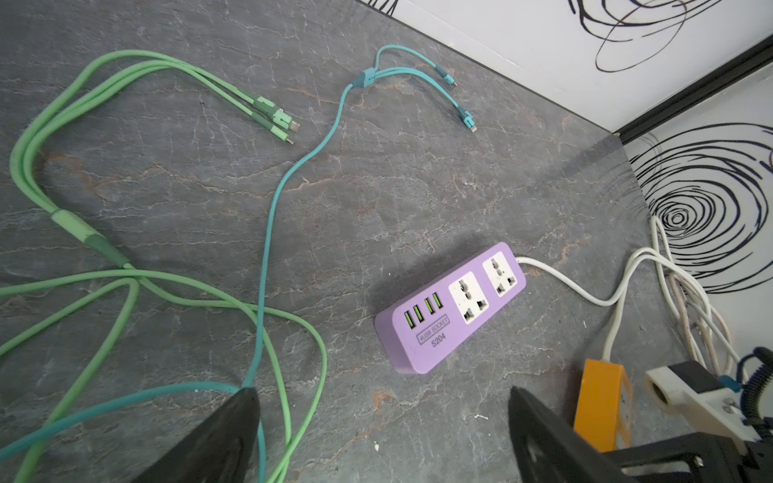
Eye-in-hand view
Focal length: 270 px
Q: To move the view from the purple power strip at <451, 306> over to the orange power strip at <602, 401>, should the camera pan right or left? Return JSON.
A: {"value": "right"}
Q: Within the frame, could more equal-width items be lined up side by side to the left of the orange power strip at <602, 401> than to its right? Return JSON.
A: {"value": "yes"}
